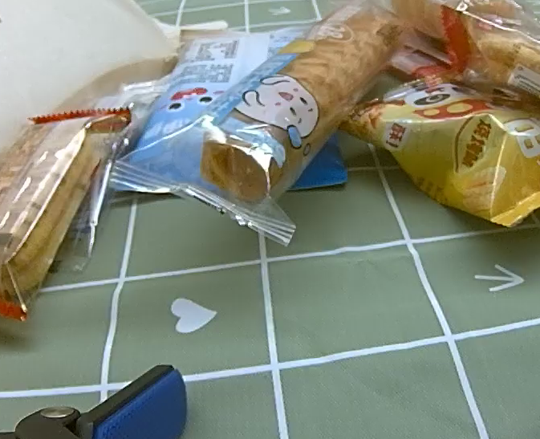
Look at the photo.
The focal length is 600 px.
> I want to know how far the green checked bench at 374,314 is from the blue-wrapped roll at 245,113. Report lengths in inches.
Around 2.8 inches
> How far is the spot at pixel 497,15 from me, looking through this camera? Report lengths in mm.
Around 270 millimetres
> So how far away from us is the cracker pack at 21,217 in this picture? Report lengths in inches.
Around 7.7 inches
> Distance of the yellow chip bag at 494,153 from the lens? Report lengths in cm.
Around 19.1 centimetres
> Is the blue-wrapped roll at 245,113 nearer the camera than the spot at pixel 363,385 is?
No
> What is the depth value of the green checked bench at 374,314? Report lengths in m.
Around 0.174 metres
